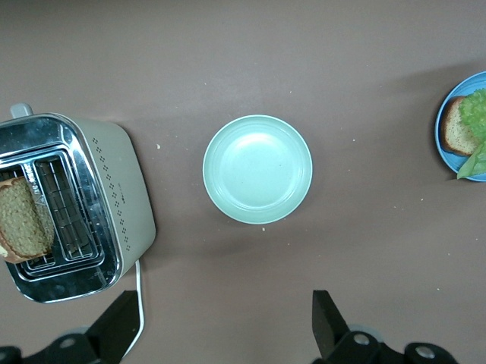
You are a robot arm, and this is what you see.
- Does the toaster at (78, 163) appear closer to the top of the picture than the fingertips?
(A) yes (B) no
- A
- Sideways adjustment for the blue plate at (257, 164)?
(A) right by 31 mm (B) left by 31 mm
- A
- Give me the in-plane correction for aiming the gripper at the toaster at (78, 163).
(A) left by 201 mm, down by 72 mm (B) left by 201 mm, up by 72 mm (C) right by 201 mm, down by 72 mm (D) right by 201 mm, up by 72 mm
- B
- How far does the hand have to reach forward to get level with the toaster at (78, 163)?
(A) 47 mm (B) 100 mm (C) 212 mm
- C
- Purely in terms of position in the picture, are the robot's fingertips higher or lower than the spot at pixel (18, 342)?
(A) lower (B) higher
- B
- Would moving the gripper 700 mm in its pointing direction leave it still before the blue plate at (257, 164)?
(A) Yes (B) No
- B
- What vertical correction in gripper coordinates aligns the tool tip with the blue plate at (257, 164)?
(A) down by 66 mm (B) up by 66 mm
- B
